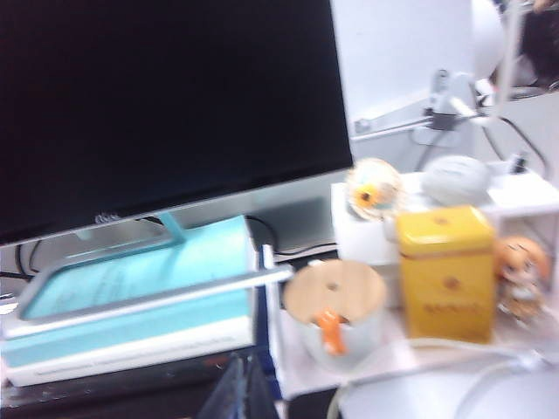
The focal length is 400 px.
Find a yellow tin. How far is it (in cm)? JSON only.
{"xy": [445, 242], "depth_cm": 36.6}
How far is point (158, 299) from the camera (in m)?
0.413
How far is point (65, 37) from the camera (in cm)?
35.5
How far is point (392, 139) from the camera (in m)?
0.608
